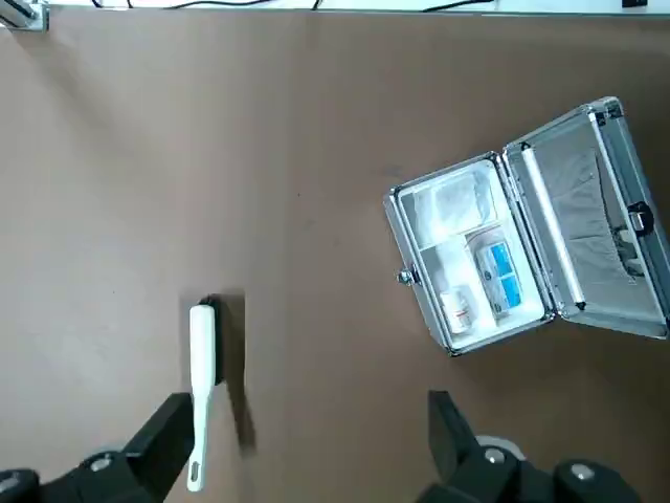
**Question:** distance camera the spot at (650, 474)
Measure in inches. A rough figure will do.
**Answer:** Maybe 27 inches.

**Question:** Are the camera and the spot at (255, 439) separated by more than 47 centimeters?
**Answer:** Yes.

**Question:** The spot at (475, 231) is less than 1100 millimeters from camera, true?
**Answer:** Yes.

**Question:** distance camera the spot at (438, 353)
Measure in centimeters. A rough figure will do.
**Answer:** Depth: 68 centimeters.

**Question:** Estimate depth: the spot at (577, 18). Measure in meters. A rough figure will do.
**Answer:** Looks like 0.66 meters.

